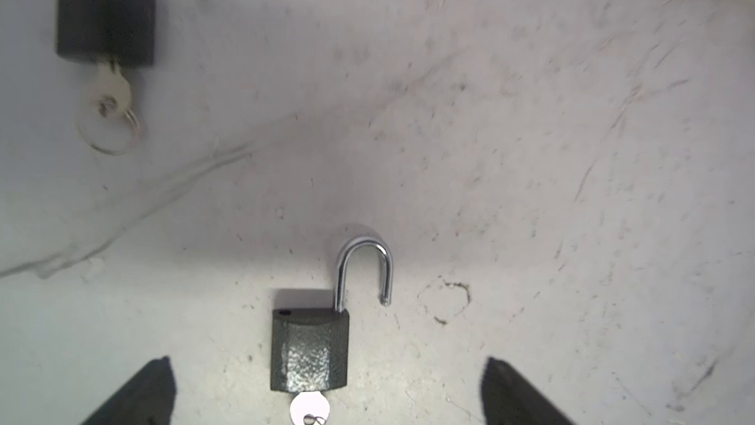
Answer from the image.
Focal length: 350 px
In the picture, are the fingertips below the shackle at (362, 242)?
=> yes
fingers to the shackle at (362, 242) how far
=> about 6.7 centimetres
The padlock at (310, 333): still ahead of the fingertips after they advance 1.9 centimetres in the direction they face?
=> yes
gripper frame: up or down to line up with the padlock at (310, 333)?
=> down
